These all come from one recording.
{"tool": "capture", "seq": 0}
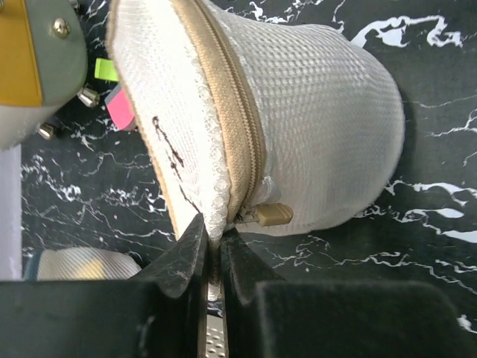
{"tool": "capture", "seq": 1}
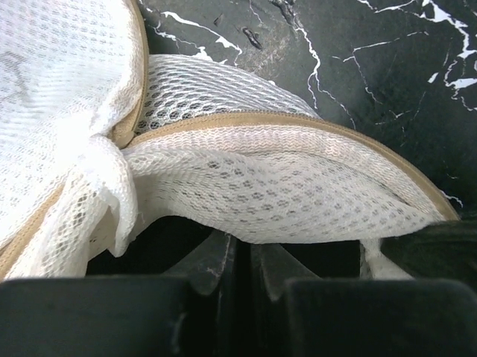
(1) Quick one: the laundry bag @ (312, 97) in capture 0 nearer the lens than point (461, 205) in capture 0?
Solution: Yes.
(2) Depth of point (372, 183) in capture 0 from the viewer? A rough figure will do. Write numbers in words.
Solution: Twenty-three centimetres.
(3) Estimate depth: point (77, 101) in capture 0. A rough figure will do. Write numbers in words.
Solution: Forty-eight centimetres.
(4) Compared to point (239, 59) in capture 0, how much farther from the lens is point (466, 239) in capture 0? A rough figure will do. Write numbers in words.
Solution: Twelve centimetres.
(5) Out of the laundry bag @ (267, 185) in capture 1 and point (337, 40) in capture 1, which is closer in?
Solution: The laundry bag @ (267, 185) in capture 1.
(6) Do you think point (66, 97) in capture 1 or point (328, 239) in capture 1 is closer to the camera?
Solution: Point (328, 239) in capture 1.
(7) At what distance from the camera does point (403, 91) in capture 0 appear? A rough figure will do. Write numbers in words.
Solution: Twenty-five centimetres.
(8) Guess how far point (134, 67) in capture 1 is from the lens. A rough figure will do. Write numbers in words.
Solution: Thirteen centimetres.
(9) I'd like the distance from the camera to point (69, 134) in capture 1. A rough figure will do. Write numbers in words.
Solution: Twelve centimetres.
